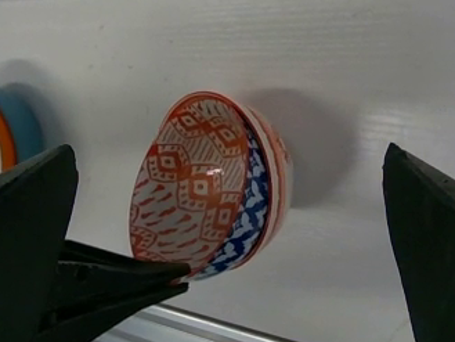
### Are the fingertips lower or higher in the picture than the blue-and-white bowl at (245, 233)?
higher

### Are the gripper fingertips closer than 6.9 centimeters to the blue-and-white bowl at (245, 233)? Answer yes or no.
no

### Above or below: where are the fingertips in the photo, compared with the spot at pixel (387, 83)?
below

